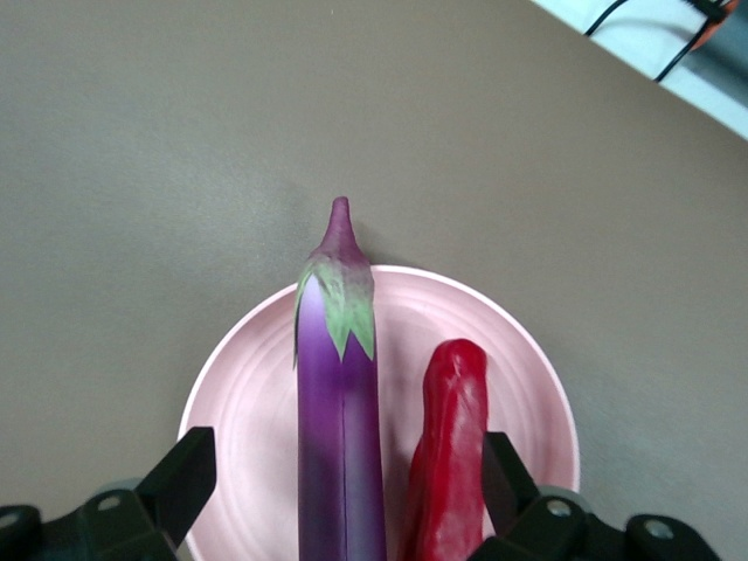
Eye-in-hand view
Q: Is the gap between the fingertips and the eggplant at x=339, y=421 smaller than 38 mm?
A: Yes.
